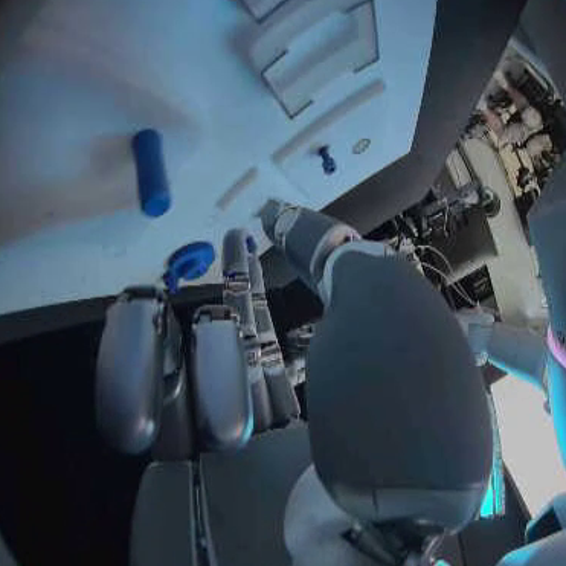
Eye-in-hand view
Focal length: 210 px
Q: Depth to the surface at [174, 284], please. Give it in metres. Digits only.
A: 0.252
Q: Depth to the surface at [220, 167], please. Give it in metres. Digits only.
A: 0.154
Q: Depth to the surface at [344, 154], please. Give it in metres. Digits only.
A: 0.202
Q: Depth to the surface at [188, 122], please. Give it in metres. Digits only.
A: 0.108
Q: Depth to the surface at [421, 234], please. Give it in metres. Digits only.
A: 0.657
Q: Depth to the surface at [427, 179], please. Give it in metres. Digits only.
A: 0.411
